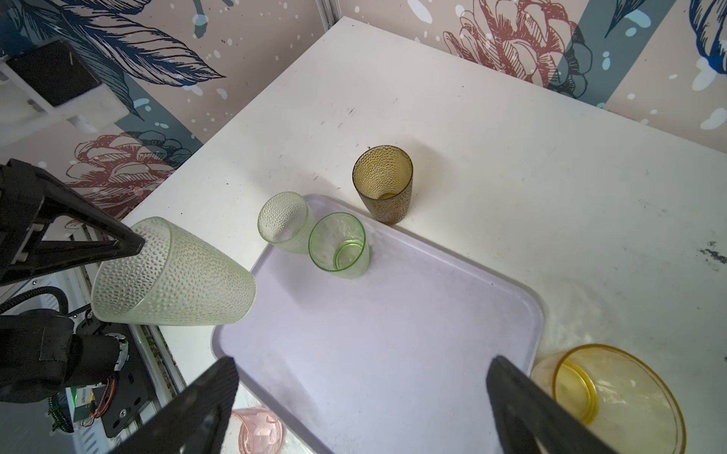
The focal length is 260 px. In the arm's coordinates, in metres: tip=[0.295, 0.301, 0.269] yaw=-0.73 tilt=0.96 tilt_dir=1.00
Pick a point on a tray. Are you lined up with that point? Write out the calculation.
Tray: pixel (364, 358)
Where the gripper would land if lowered straight down: (405, 364)
Gap right in the image ≈ -0.051 m
Gap up in the image ≈ 0.006 m
Image right, in the arm's axes = (cos(yaw), sin(yaw)) = (cos(-0.73), sin(-0.73)) = (0.745, -0.667)
Image up, in the arm's axes = (-sin(yaw), cos(yaw)) = (0.667, 0.745)
Move = gap right · image right + gap up · image up = -0.051 · (0.745, -0.667) + 0.006 · (0.667, 0.745) = (-0.034, 0.038) m
New position = tip + move = (0.295, 0.301) + (-0.034, 0.038) = (0.261, 0.339) m
Distance to move = √((-0.034)² + 0.038²) = 0.051 m
Lined up (within 0.02 m)? 0.051 ≥ 0.02, so no
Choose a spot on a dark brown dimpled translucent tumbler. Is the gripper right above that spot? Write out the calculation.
Dark brown dimpled translucent tumbler: pixel (382, 169)
Where the gripper would land if lowered straight down: (405, 364)
Gap right in the image ≈ -0.010 m
Gap up in the image ≈ 0.234 m
Image right, in the arm's axes = (cos(yaw), sin(yaw)) = (cos(-0.73), sin(-0.73)) = (0.745, -0.667)
Image up, in the arm's axes = (-sin(yaw), cos(yaw)) = (0.667, 0.745)
Move = gap right · image right + gap up · image up = -0.010 · (0.745, -0.667) + 0.234 · (0.667, 0.745) = (0.149, 0.181) m
New position = tip + move = (0.295, 0.301) + (0.149, 0.181) = (0.444, 0.482) m
Distance to move = √(0.149² + 0.181²) = 0.234 m
Lined up (within 0.02 m)? 0.234 ≥ 0.02, so no
